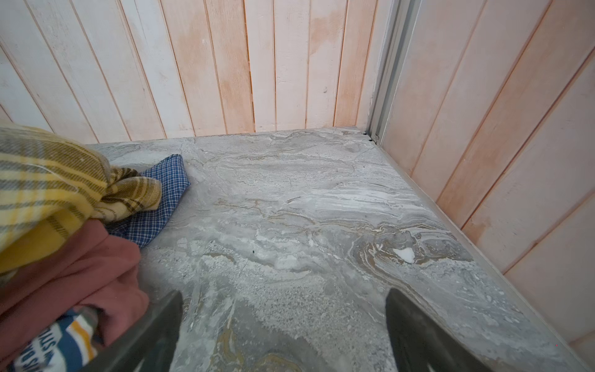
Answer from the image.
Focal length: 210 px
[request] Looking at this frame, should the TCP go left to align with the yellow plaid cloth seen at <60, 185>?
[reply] yes
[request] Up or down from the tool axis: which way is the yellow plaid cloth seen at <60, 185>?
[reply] up
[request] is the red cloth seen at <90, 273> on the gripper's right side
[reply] no
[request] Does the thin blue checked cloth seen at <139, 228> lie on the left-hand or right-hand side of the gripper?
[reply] left
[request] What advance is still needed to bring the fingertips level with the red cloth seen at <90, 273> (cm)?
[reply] about 4.9 centimetres
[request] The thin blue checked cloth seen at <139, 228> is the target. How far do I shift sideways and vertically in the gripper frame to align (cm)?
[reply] left by 16.4 centimetres, then down by 6.5 centimetres
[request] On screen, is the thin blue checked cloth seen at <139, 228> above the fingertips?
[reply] yes
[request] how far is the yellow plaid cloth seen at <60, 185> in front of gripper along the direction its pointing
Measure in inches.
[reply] about 1.7 inches
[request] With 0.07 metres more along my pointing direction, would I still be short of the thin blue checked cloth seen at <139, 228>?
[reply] yes
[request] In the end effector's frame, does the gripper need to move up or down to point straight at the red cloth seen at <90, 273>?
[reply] down
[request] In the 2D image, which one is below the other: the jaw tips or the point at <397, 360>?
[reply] the point at <397, 360>
